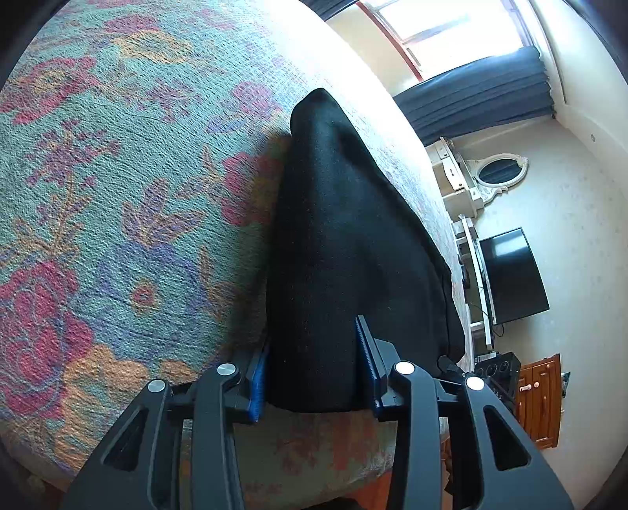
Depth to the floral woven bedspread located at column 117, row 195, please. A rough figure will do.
About 3 inches
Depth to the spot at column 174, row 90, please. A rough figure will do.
About 4 inches
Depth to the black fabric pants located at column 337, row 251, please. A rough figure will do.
About 5 inches
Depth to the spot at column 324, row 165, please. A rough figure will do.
About 6 inches
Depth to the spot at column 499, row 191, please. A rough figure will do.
About 75 inches
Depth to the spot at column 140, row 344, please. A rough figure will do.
About 3 inches
